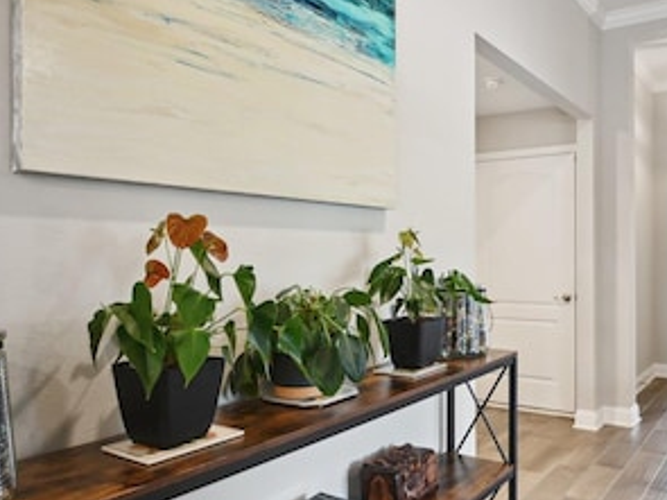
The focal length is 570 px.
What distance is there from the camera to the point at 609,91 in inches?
141

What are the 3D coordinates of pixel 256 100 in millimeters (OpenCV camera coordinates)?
(-158, -349, 1408)

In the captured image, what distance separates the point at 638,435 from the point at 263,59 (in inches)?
130

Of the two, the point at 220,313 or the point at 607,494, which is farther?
the point at 607,494

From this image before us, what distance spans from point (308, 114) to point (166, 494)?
3.13ft

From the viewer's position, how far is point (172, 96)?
49.8 inches

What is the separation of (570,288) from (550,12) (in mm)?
1855

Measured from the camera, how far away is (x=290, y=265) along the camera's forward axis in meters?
1.54

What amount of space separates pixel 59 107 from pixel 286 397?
716 millimetres

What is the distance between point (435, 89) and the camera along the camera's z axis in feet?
6.66

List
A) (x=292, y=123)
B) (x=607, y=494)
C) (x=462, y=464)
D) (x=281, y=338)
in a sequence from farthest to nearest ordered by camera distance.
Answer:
(x=607, y=494) > (x=462, y=464) > (x=292, y=123) > (x=281, y=338)

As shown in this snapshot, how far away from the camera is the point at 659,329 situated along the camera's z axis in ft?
16.1

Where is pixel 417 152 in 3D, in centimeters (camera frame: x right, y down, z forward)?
(31, -34, 195)

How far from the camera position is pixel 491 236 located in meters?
4.24

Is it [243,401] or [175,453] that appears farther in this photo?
[243,401]

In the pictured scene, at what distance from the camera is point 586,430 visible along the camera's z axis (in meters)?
3.50

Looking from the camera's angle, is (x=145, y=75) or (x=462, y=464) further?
(x=462, y=464)

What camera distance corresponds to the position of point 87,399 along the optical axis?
3.91 feet

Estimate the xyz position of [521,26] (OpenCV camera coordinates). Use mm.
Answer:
(924, -1089, 2629)

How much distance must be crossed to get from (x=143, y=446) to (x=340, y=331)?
439 mm

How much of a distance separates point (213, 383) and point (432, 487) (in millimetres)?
923

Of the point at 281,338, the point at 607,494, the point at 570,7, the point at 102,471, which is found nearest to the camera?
the point at 102,471

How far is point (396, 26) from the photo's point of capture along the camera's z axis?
1855 millimetres
